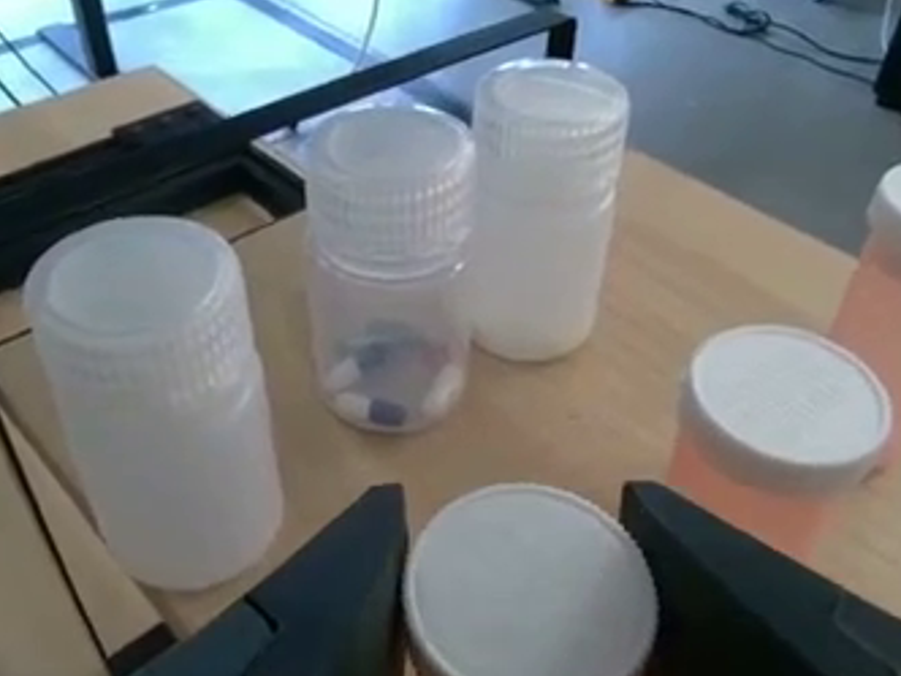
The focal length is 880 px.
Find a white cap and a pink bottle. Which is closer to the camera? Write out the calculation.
White cap: pixel (525, 582), depth ≈ 9.1 cm
Pink bottle: pixel (785, 403), depth ≈ 11.6 cm
Compare the depths: 9.1 < 11.6
Closer to the camera: white cap
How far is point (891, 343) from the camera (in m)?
0.164
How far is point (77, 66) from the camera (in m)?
2.474
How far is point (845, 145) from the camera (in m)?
2.281
